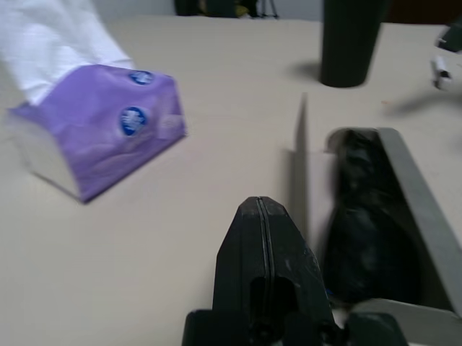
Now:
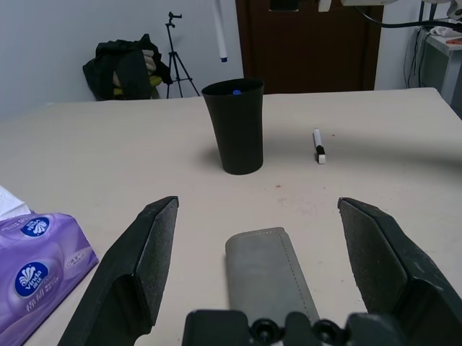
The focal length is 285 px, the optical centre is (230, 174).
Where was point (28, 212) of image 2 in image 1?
[133, 68]
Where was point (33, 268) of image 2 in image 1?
[135, 112]
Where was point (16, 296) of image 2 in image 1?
[119, 131]
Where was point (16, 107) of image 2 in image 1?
[108, 19]
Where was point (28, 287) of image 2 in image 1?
[128, 127]
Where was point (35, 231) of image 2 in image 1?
[140, 80]
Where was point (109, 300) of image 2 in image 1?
on the gripper
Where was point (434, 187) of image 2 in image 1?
out of view
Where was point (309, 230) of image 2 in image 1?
[421, 144]
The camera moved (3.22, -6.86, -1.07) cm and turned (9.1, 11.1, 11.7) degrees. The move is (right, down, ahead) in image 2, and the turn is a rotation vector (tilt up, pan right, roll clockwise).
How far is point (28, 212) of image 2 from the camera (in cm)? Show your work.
Same point in image 1: (133, 68)
Lens distortion: small
With the camera's turn undone = (133, 68) rotated by (-9.1, -11.1, -11.7) degrees = (55, 138)
Shift in y = 138 - 212 = -74 px
Pixels from centre = 138 - 174 = -36 px
Depth = (focal length · move down - pixels from centre · move ahead) / shift = (285 · (-6.86) - (-36) · (-1.07)) / (-74) = (-1955.1 - 38.52) / (-74) = -1993.62 / (-74) = 26.9 cm
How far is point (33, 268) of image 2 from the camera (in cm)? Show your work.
Same point in image 1: (135, 112)
Lens distortion: small
With the camera's turn undone = (135, 112) rotated by (-9.1, -11.1, -11.7) degrees = (64, 182)
Shift in y = 182 - 268 = -86 px
Pixels from centre = 182 - 174 = 8 px
Depth = (focal length · move down - pixels from centre · move ahead) / shift = (285 · (-6.86) - 8 · (-1.07)) / (-86) = (-1955.1 - (-8.56)) / (-86) = -1946.54 / (-86) = 22.6 cm
